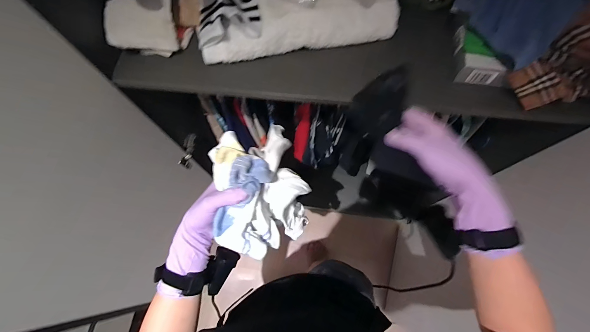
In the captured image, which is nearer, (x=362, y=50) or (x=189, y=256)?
(x=189, y=256)

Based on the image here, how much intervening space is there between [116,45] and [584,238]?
3.009ft

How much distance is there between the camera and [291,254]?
1402 millimetres

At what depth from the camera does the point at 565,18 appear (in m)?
0.38

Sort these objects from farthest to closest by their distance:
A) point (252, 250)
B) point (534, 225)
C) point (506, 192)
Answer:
point (506, 192)
point (534, 225)
point (252, 250)

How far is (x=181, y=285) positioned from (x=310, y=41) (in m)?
0.47

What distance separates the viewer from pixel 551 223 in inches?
20.62

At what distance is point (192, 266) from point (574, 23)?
666mm

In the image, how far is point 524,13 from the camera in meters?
0.41

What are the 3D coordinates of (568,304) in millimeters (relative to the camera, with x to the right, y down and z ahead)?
(478, 242, 461)

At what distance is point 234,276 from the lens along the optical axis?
1326 millimetres

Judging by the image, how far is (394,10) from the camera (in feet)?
1.62

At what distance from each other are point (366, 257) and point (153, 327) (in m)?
0.99

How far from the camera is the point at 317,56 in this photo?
557 millimetres

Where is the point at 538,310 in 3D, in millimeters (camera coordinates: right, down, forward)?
(272, 162, 295)

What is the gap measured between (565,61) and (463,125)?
11.99 inches

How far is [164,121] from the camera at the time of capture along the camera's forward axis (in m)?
0.71

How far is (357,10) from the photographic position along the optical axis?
49.0 centimetres

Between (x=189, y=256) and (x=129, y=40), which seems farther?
(x=129, y=40)

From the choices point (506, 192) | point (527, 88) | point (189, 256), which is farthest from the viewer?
point (506, 192)

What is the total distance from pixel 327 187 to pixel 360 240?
33.3 cm

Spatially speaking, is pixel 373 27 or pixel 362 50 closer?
pixel 373 27

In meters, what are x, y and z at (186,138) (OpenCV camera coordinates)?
(-0.338, -0.084, 0.823)
